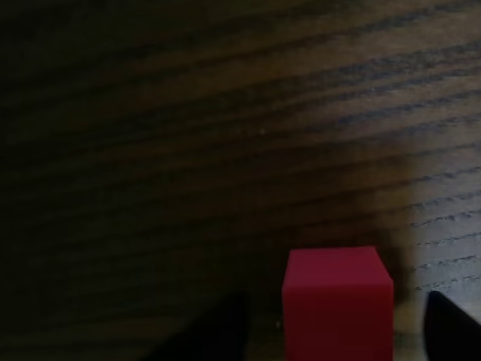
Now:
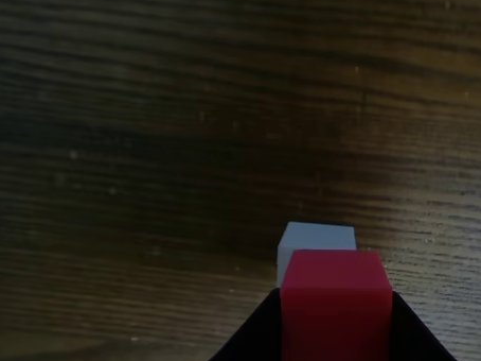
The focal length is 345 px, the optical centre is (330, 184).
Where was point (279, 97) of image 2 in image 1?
out of view
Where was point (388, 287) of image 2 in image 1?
moved
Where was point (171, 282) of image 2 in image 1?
out of view
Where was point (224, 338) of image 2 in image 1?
on the gripper
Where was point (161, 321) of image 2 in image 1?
out of view
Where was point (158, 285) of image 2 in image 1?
out of view
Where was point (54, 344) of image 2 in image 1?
out of view
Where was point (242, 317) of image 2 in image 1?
on the gripper
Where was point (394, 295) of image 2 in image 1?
on the gripper
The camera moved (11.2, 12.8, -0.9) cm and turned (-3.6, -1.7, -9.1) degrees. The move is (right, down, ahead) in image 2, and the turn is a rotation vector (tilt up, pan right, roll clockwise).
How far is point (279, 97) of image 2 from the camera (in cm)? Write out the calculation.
In image 1: out of view, so can't triangulate
Estimated depth ≈ 12.8 cm
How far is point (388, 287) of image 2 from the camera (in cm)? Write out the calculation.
In image 1: it moved, so can't triangulate
Estimated depth ≈ 8.4 cm
